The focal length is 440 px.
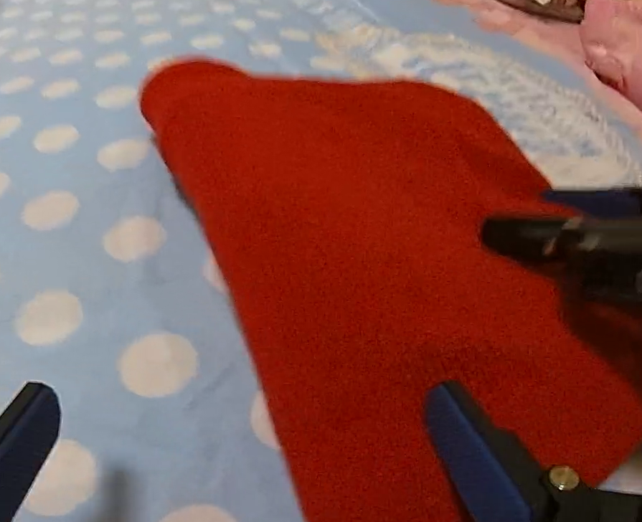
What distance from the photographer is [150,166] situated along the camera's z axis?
0.24 m

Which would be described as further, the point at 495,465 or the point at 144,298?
the point at 144,298

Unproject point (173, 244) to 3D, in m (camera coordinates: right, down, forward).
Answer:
(-0.072, -0.008, 0.205)

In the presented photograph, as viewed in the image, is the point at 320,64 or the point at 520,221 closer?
the point at 520,221

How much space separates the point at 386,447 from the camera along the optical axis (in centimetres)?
13.2

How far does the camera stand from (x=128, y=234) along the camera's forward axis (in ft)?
0.67

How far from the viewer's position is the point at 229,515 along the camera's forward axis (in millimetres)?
130

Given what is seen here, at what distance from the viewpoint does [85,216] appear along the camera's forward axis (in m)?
0.21

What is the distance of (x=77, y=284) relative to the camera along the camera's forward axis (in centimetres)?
18.0

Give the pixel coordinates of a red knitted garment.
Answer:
(360, 273)

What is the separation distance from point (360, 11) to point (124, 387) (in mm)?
572

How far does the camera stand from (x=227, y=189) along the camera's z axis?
0.20 metres

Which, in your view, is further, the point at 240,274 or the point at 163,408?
the point at 240,274

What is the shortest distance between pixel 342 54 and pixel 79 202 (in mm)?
314

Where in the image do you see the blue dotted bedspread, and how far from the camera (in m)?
[1,216], 0.203 m

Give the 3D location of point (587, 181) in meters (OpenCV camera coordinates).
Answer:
(0.253, -0.072, 0.349)

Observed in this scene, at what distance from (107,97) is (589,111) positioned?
22.21 inches

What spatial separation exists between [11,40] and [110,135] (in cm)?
30.4

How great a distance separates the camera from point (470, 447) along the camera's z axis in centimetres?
9.5
